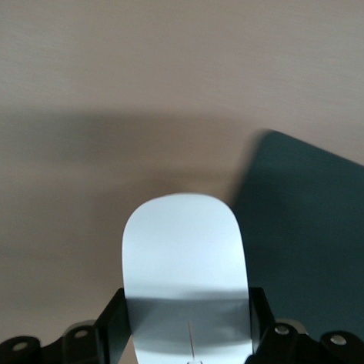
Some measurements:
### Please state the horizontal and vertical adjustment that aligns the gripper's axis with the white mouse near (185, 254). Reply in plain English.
The move is 1mm to the left and 32mm up.

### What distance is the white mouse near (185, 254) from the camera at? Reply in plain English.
Approximately 144mm.

